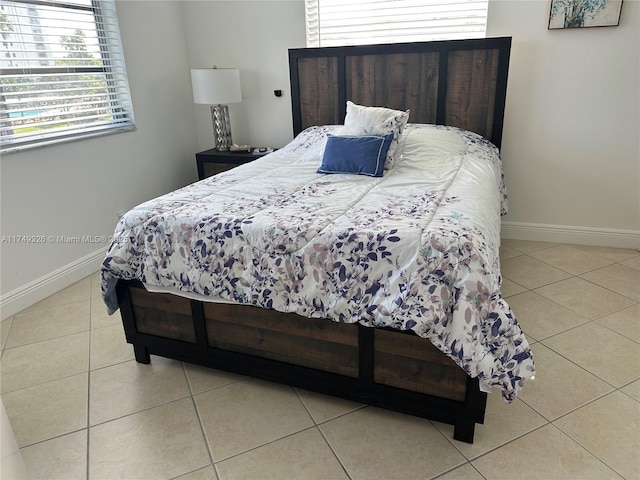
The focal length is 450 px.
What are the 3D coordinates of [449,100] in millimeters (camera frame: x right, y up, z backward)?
(909, 979, -3186)

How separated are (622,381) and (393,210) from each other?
1.24 metres

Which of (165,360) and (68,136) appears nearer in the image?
(165,360)

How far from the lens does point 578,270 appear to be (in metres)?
2.98

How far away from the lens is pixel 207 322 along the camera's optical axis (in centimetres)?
194

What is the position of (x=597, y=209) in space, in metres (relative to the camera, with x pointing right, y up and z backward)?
(2.03, 0.22, -3.31)

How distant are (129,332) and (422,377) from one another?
1351 mm

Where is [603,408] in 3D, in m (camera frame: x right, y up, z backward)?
(1.12, -0.67, -1.80)

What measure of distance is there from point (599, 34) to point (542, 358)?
2202 mm

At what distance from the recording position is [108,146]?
3254mm

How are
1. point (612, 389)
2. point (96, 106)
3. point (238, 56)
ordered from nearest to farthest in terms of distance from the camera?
point (612, 389), point (96, 106), point (238, 56)

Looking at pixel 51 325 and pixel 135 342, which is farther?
pixel 51 325

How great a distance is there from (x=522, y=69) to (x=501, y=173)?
0.78 meters

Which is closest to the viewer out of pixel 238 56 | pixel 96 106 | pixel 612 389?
pixel 612 389

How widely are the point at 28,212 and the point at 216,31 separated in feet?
7.02

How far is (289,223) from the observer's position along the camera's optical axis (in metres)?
1.73

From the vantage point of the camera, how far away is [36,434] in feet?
5.78

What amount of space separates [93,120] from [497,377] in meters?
3.04

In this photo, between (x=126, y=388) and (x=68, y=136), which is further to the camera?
(x=68, y=136)

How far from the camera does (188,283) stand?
183cm

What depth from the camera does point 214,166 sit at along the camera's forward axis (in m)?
3.77

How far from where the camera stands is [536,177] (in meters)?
3.37

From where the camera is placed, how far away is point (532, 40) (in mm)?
3070
